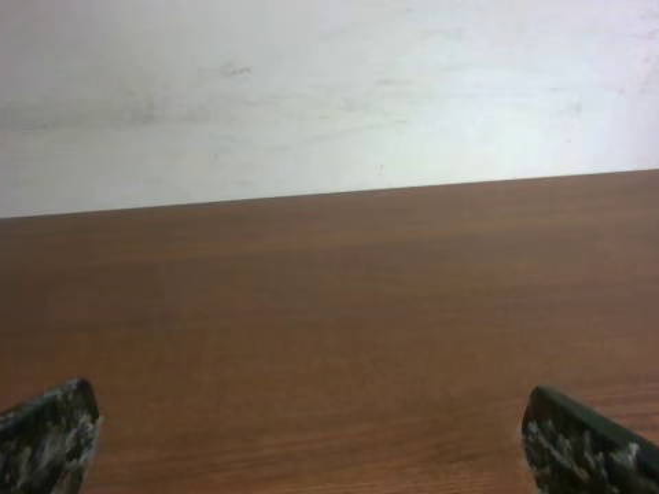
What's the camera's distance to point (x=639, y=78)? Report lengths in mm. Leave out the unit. 597
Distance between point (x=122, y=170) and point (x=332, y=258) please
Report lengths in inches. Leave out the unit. 13
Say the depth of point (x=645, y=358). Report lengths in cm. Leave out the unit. 34
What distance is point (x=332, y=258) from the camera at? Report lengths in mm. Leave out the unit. 479
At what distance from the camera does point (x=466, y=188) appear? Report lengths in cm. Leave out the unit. 63
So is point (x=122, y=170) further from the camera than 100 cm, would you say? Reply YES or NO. NO.
